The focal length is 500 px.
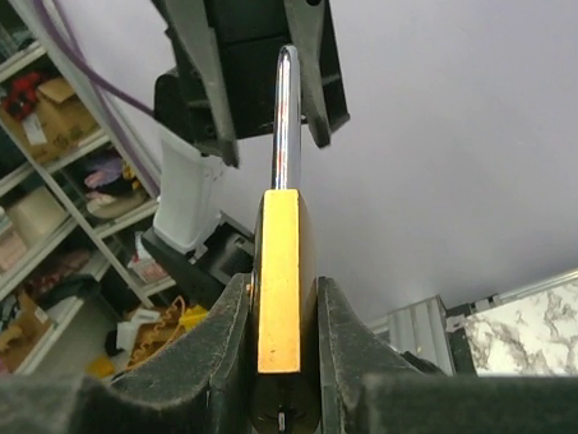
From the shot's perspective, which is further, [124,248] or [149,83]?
[124,248]

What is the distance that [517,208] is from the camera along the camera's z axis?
0.747 meters

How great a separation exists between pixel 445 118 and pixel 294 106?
0.581m

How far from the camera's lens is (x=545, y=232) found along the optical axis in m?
0.760

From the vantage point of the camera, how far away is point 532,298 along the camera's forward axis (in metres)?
0.734

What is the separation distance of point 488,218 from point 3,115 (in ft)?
7.104

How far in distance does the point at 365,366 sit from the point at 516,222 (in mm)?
759

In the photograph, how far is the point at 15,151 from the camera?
8.278 ft

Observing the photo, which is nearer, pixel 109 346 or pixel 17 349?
pixel 17 349

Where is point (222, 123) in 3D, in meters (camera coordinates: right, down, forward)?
(-0.028, -0.040, 0.215)

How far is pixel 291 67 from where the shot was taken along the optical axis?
18.3 centimetres

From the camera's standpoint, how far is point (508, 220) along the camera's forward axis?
0.759m

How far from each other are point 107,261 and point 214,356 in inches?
109.86

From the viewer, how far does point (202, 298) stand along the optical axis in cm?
59.1

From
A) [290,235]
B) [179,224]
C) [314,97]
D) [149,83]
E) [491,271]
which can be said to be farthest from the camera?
[491,271]

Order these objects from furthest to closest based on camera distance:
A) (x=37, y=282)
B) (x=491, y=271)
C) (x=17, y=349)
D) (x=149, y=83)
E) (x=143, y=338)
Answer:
1. (x=37, y=282)
2. (x=143, y=338)
3. (x=17, y=349)
4. (x=491, y=271)
5. (x=149, y=83)

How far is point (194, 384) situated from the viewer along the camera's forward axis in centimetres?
7.5

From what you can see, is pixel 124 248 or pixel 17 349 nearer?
pixel 17 349

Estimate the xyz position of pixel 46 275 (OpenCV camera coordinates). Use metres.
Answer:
(-1.252, 0.300, 2.634)

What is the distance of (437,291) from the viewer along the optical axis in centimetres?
84.5

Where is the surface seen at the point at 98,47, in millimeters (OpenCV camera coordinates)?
(-260, -231, 696)

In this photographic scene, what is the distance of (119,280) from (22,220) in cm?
59.6

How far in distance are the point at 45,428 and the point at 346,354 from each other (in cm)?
5.8
